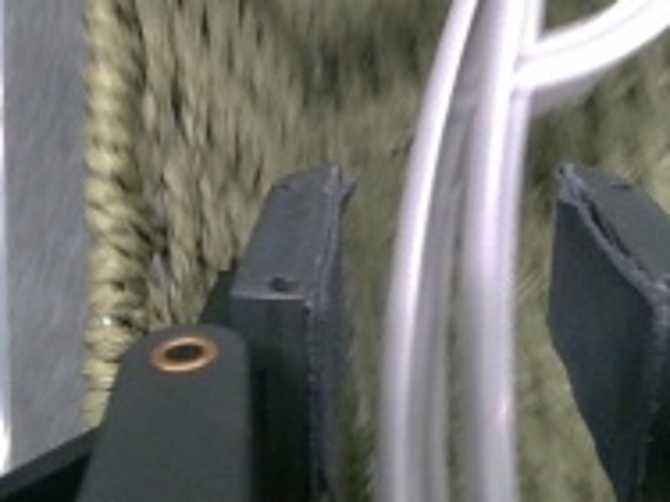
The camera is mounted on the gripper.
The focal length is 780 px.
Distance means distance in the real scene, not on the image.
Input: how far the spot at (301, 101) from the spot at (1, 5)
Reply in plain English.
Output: The real-world distance between the spot at (301, 101) and the spot at (1, 5) is approximately 1.002 metres.
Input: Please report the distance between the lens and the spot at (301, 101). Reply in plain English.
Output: The distance between the lens and the spot at (301, 101) is 0.216 metres.
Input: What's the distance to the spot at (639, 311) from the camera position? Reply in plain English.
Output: Measured from the camera, the spot at (639, 311) is 0.077 metres away.
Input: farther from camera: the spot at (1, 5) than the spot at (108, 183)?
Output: yes
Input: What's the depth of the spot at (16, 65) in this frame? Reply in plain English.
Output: In this image, the depth of the spot at (16, 65) is roughly 1.030 metres.
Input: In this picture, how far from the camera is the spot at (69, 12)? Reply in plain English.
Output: The camera is separated from the spot at (69, 12) by 1.029 metres.
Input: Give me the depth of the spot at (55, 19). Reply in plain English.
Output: The distance between the camera and the spot at (55, 19) comes out to 1.034 metres.
